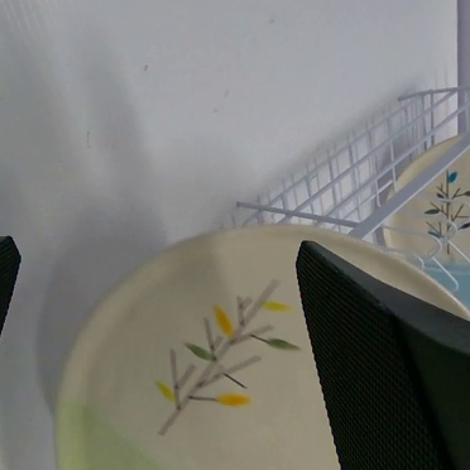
How far to the side of the end effector does the plate at column 191, row 388 lie?
1.4 centimetres right
For alignment with the rack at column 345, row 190, what lateral step should the arm take?
(A) 16.4 centimetres right
(B) 16.4 centimetres left
(A)
Looking down the gripper's axis, how far ahead of the tips is the rack?
(A) 21.3 centimetres
(B) 14.8 centimetres
(C) 30.6 centimetres
(D) 10.3 centimetres
(A)
Estimate depth: the plate at column 191, row 388.
(A) 21.9 centimetres
(B) 67.6 centimetres
(C) 118.6 centimetres
(D) 38.5 centimetres
(A)
